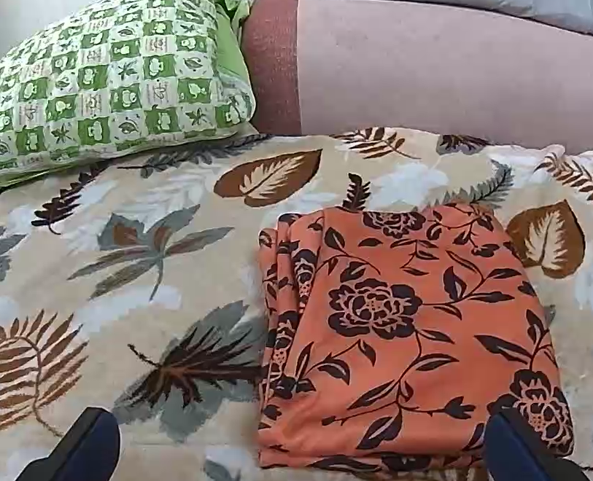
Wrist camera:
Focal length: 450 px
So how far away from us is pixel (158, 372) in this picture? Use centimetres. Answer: Looks like 36.0 centimetres.
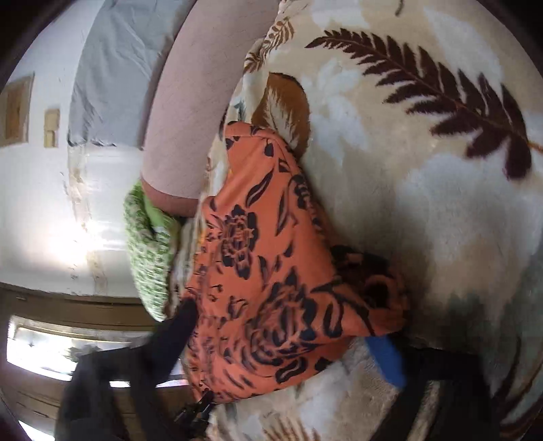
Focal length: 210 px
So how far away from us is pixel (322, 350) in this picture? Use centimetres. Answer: Looks like 9.5 centimetres.
